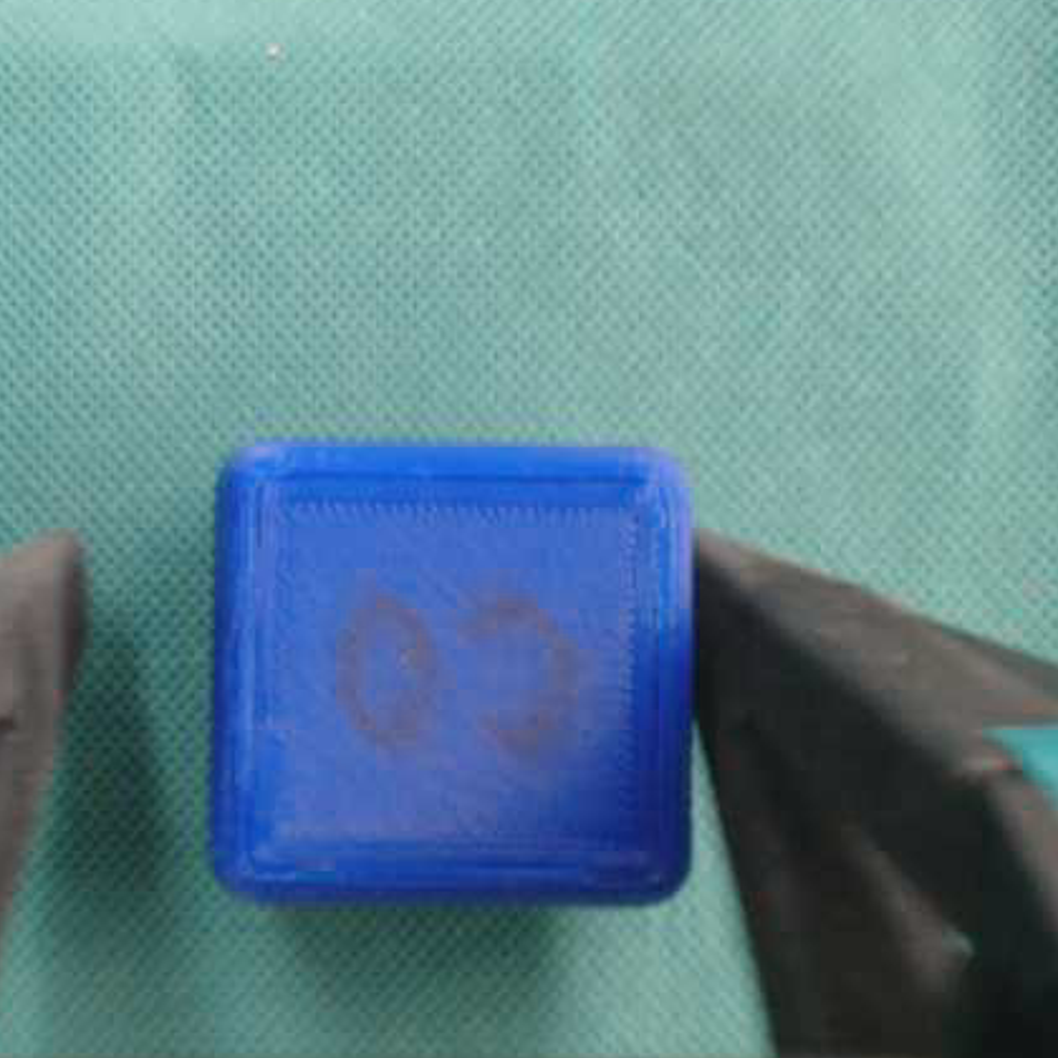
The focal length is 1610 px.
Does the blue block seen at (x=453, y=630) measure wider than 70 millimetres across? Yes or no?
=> no
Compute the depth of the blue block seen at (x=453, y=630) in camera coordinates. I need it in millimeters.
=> 139 millimetres
